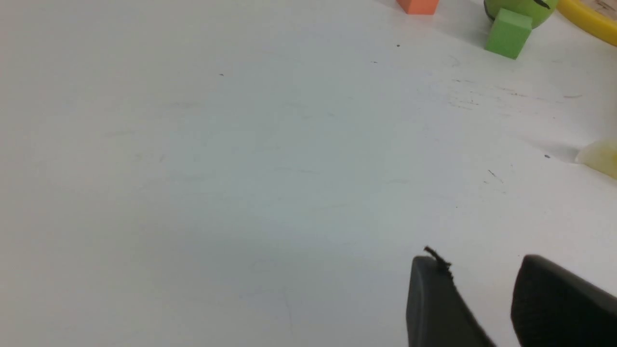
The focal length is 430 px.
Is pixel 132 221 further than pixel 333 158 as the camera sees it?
No

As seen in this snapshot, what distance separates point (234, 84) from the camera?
34.4cm

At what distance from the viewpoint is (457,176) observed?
31.0 centimetres

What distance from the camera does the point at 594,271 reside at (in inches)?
10.59

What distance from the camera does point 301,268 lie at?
234mm

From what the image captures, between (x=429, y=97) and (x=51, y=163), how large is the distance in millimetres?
289

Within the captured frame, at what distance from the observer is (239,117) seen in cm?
31.6

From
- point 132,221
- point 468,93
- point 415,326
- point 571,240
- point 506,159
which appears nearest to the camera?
point 415,326

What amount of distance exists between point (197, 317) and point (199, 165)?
0.103 m

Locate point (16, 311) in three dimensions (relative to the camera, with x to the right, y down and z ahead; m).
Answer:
(-0.132, 0.059, 0.195)

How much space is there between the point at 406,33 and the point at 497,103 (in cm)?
12.5

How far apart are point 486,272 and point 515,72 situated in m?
0.263

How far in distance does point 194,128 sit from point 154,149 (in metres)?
0.032

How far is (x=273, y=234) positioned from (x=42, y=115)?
0.175 metres

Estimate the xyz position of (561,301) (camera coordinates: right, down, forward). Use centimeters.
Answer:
(5.6, 2.8, 9.8)

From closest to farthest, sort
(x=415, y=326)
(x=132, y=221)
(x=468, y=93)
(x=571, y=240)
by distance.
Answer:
1. (x=415, y=326)
2. (x=132, y=221)
3. (x=571, y=240)
4. (x=468, y=93)

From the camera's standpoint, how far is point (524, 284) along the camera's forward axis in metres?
0.113

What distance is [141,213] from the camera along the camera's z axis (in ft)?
0.798

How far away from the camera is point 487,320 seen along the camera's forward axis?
23.1cm

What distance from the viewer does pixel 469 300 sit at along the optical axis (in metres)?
0.238

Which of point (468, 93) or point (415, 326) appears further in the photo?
point (468, 93)

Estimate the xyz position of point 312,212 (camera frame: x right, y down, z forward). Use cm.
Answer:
(0.0, 2.0, 26.4)
